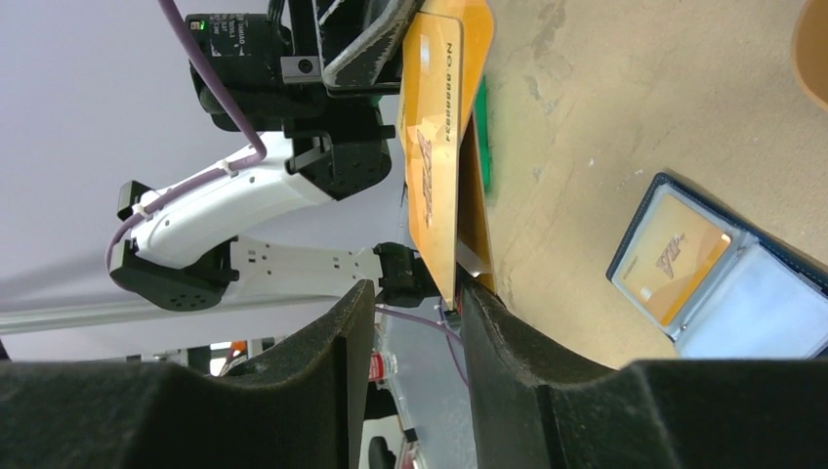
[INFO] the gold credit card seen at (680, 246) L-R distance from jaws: right 181 mm
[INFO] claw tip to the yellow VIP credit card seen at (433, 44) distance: 77 mm
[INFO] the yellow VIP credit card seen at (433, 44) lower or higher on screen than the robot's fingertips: higher
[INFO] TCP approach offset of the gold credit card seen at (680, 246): 98 mm
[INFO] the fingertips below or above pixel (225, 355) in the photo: above
